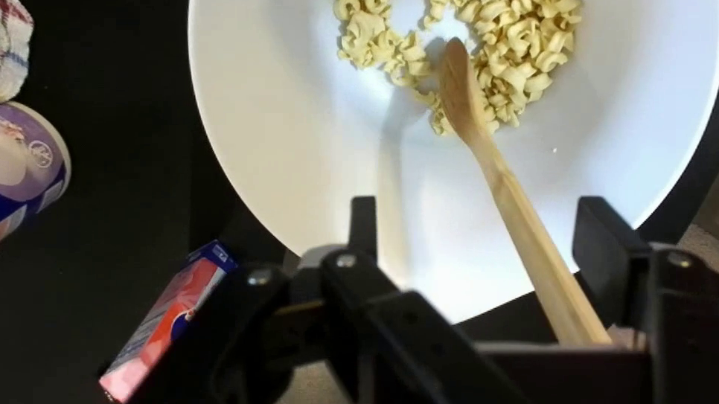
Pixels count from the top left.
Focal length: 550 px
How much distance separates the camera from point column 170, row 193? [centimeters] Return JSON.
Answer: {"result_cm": 52}
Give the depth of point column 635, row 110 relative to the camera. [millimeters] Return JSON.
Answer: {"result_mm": 313}
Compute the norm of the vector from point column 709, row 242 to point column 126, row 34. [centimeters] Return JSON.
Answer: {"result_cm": 138}
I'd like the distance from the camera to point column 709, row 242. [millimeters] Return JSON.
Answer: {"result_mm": 1317}
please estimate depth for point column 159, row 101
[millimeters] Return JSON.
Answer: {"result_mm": 484}
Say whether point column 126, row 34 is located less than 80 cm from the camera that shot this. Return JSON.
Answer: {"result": true}
